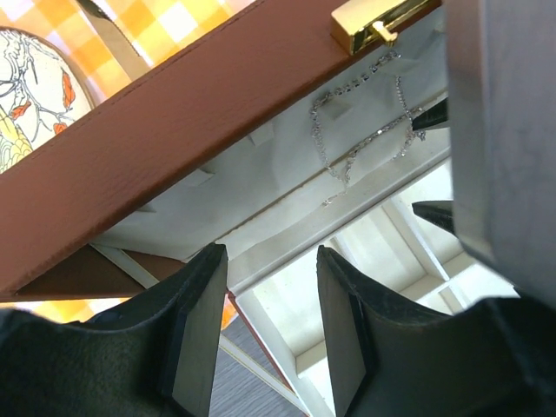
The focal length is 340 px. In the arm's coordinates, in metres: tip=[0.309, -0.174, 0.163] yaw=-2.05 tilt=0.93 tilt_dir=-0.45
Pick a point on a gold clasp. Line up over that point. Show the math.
Gold clasp: pixel (361, 22)
Going straight down, the gripper lands at: (277, 243)
Gap right in the image ≈ 0.022 m
Gap up in the image ≈ 0.052 m
Image right, in the arm's axes = (cos(yaw), sin(yaw)) = (cos(-2.05), sin(-2.05)) = (-0.461, -0.887)
Image up, in the arm's axes = (-sin(yaw), cos(yaw)) = (0.887, -0.461)
Move = gap right × image right + gap up × image up = 0.022 × (-0.461, -0.887) + 0.052 × (0.887, -0.461) = (0.036, -0.043) m
Goal = tip + move = (0.309, -0.174) + (0.036, -0.043) = (0.345, -0.217) m
Distance to move = √(0.036² + (-0.043)²) = 0.056 m
Lined up already (within 0.02 m)? 0.056 ≥ 0.02, so no
